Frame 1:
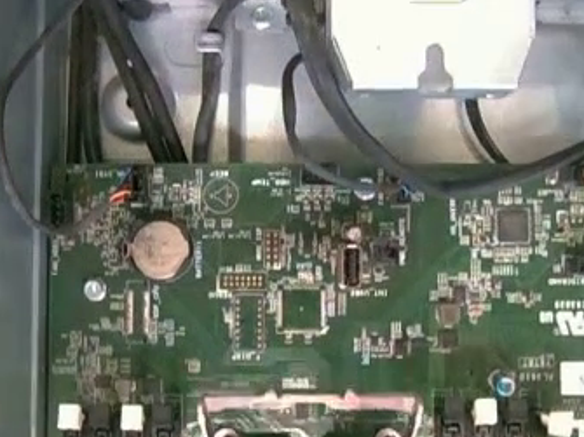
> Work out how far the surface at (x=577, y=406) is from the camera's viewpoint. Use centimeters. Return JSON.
{"value_cm": 24.1}
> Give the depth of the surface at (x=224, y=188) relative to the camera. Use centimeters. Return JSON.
{"value_cm": 24.3}
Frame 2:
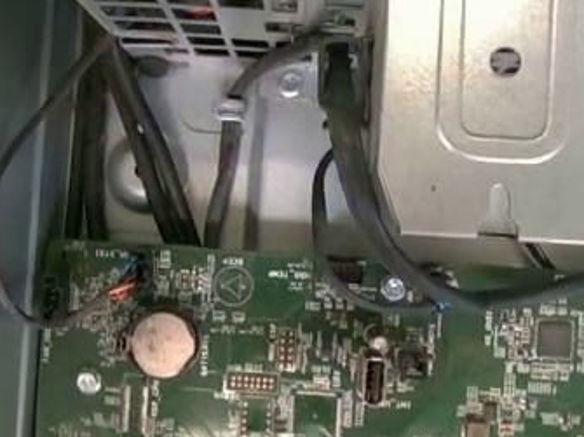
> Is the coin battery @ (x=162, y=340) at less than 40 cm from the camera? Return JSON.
{"value": true}
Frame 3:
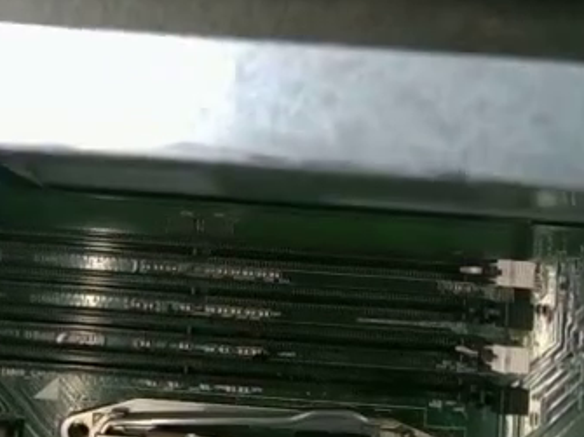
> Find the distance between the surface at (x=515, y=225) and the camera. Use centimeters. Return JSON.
{"value_cm": 18.4}
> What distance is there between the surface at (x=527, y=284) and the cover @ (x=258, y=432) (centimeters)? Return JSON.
{"value_cm": 7.7}
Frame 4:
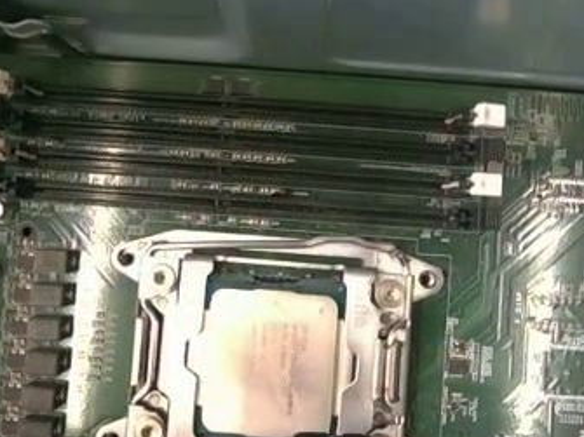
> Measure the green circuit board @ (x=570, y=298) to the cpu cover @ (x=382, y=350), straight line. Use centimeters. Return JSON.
{"value_cm": 6.2}
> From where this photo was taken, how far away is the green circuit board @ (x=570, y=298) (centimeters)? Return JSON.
{"value_cm": 21.7}
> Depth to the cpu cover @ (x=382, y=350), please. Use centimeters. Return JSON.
{"value_cm": 20.9}
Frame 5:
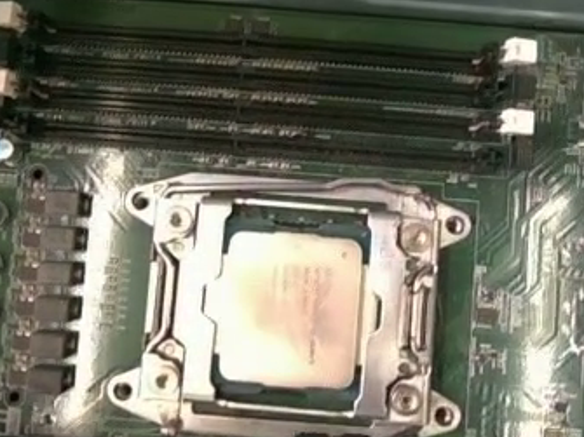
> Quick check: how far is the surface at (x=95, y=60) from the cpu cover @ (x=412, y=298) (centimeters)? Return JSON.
{"value_cm": 11.7}
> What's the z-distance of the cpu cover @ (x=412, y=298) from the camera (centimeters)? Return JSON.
{"value_cm": 20.0}
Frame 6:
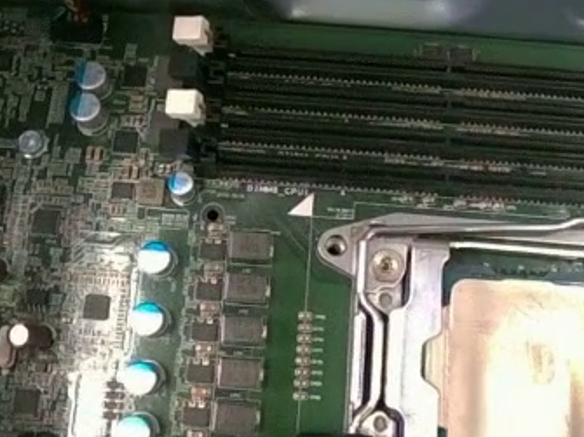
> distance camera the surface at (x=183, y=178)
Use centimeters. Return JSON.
{"value_cm": 17.2}
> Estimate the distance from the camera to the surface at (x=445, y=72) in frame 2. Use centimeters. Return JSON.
{"value_cm": 13.8}
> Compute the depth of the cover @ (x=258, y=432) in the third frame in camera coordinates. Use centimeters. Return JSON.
{"value_cm": 17.9}
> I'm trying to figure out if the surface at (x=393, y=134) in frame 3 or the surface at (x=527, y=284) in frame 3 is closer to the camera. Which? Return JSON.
{"value": "surface at (x=393, y=134) in frame 3"}
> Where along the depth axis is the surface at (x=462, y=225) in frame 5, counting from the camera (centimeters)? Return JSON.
{"value_cm": 20.8}
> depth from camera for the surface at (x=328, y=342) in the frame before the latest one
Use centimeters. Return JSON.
{"value_cm": 19.7}
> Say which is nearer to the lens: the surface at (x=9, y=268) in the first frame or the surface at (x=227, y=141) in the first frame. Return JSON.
{"value": "surface at (x=9, y=268) in the first frame"}
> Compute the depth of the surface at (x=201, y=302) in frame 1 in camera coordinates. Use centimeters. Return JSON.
{"value_cm": 24.2}
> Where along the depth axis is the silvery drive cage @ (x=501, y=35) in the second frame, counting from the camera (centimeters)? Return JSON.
{"value_cm": 13.7}
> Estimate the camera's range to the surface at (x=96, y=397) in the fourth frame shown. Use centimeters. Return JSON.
{"value_cm": 21.3}
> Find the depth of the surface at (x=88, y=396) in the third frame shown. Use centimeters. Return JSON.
{"value_cm": 18.1}
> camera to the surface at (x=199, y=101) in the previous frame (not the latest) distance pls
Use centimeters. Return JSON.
{"value_cm": 20.6}
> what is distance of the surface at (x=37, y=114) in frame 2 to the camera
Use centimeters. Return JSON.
{"value_cm": 19.3}
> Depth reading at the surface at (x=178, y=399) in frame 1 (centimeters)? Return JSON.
{"value_cm": 24.1}
